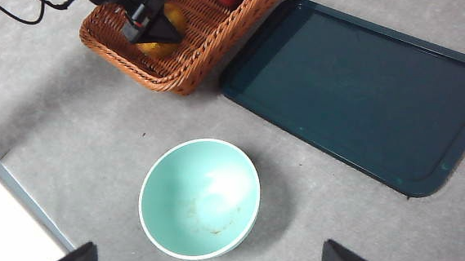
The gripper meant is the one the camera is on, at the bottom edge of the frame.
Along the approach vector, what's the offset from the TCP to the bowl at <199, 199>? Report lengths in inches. Around 10.2 in
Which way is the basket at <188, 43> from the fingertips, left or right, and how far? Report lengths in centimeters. Left: 2.9 cm
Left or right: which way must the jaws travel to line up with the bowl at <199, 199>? Left
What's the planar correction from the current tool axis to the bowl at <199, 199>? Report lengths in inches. Left: 0.5 in, down: 4.4 in
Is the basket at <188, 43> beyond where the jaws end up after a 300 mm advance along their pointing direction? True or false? True
